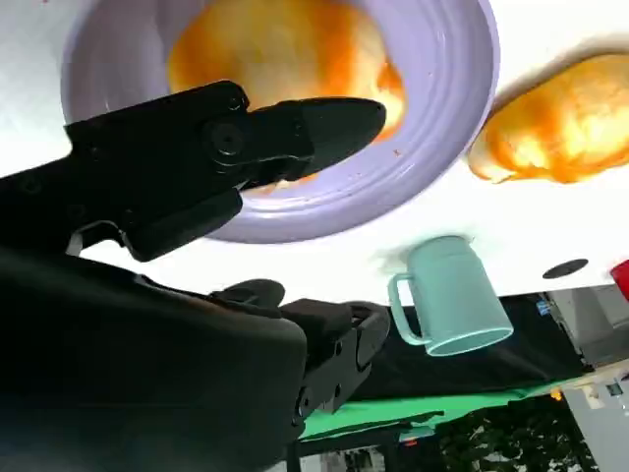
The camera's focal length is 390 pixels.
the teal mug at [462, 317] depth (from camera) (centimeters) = 32.3
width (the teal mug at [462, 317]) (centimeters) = 9.4
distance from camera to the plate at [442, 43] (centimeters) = 17.4
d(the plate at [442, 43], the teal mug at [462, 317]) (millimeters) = 225
